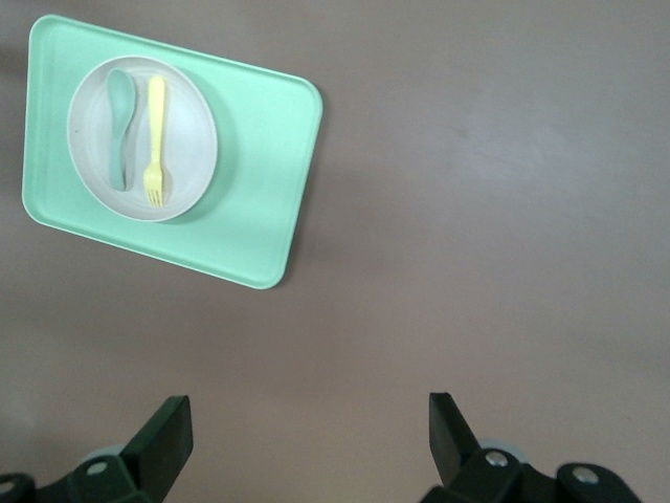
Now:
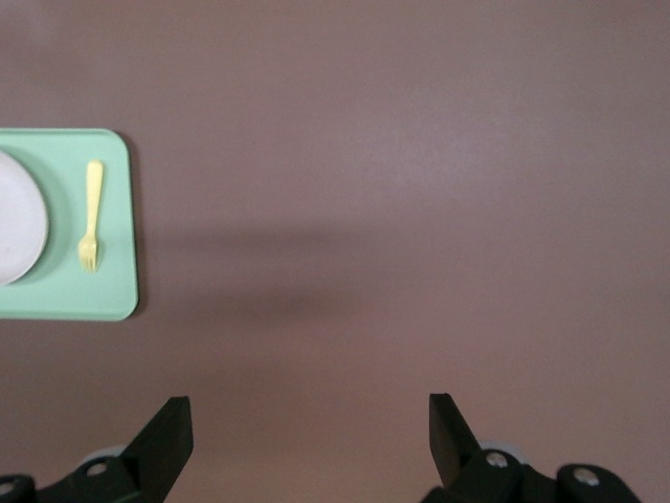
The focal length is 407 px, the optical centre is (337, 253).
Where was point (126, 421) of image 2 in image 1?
[233, 388]
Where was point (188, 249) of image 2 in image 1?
[356, 235]
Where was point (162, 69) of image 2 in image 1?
[391, 25]
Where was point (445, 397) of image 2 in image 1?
on the gripper
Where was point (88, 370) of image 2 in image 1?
[209, 328]
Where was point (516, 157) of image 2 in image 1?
out of view
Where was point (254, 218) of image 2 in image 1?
[442, 221]
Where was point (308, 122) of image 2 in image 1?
[543, 129]
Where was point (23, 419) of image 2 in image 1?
[130, 356]
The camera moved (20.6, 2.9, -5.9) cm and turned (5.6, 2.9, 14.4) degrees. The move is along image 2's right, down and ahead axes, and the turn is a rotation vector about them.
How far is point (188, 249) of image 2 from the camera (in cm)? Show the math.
In image 1: (356, 235)
Lens distortion: small
Without the rotation = (356, 235) rotated by (-5.6, -2.9, -14.4) degrees = (335, 273)
Shift in x = 335 − 188 = 147 px
Pixels from centre = 335 − 337 = -2 px
Depth = (focal length × move right − pixels from centre × move ahead) ÷ shift = (407 × 20.6 − (-2) × (-5.9)) ÷ 147 = (8384.2 − 11.8) ÷ 147 = 8372.4 ÷ 147 = 57.0 cm
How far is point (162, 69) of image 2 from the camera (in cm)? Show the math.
In image 1: (391, 25)
Lens distortion: small
Without the rotation = (391, 25) rotated by (-5.6, -2.9, -14.4) degrees = (318, 71)
Shift in x = 318 − 162 = 156 px
Pixels from centre = 318 − 337 = -19 px
Depth = (focal length × move right − pixels from centre × move ahead) ÷ shift = (407 × 20.6 − (-19) × (-5.9)) ÷ 156 = (8384.2 − 112.1) ÷ 156 = 8272.1 ÷ 156 = 53.0 cm
